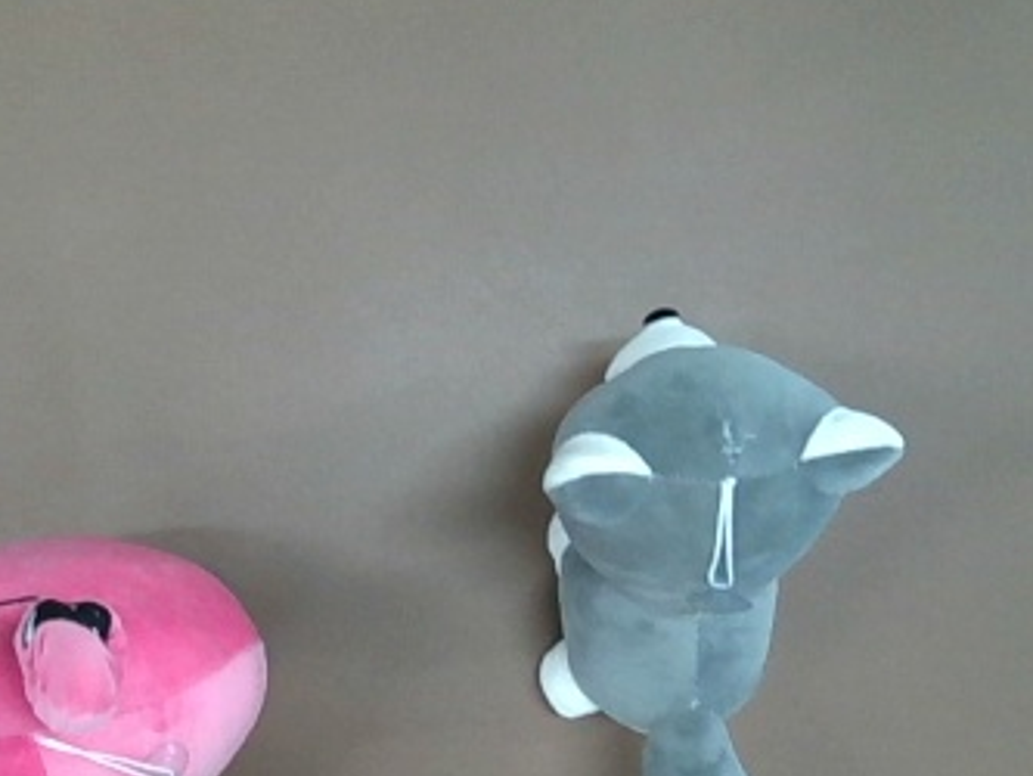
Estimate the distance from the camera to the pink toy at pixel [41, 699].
435 mm
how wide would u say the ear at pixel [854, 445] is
33 mm
